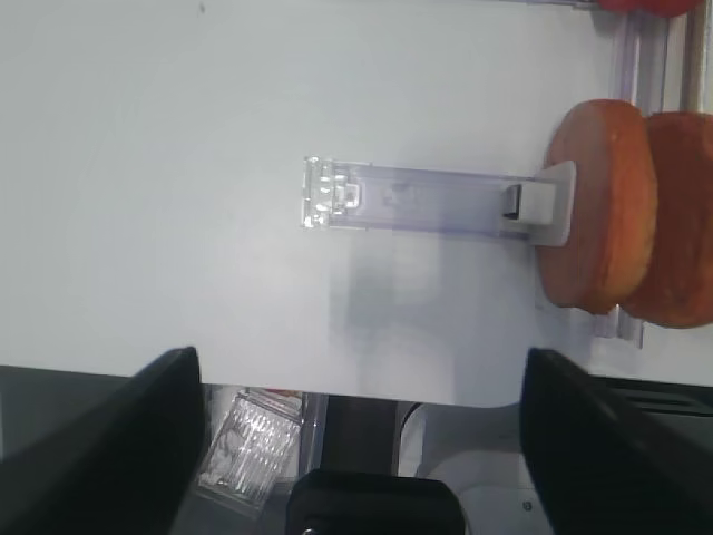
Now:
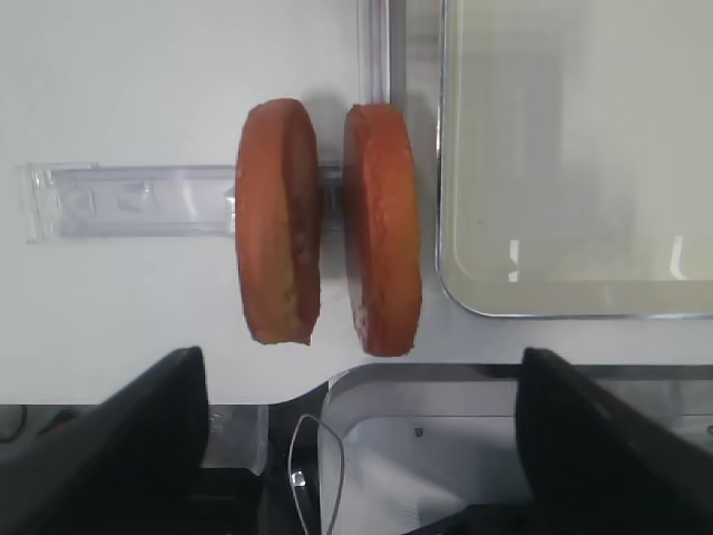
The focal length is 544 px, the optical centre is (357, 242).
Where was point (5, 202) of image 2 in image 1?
[282, 189]
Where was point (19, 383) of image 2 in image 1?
[251, 365]
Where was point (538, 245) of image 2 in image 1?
out of view
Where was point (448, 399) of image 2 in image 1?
hidden
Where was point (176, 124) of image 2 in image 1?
[448, 135]
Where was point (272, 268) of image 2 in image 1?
[650, 217]
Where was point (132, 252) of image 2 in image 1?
[386, 245]
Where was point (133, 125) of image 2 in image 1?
[410, 133]
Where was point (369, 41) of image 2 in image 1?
[625, 82]
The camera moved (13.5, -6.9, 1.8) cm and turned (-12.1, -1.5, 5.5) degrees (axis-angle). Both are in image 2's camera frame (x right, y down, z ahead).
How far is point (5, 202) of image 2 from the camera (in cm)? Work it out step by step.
Same point in image 1: (282, 189)
Lens distortion: small
Corrected for the turn = (282, 189) rotated by (12.1, 1.5, -5.5) degrees = (283, 77)
Shift in x = 283 - 5 = 278 px
Pixels from centre = 283 - 357 = -74 px
Depth = (focal length * move right - pixels from centre * move ahead) / shift = (544 * 13.5 - (-74) * 1.8) / 278 = (7344 - (-133.2)) / 278 = 7477.2 / 278 = 26.9 cm
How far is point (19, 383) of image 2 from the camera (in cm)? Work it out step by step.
Same point in image 1: (251, 365)
Lens distortion: small
Corrected for the turn = (251, 365) rotated by (12.1, 1.5, -5.5) degrees = (275, 257)
Shift in x = 275 - 19 = 256 px
Pixels from centre = 275 - 357 = -82 px
Depth = (focal length * move right - pixels from centre * move ahead) / shift = (544 * 13.5 - (-82) * 1.8) / 256 = (7344 - (-147.6)) / 256 = 7491.6 / 256 = 29.3 cm
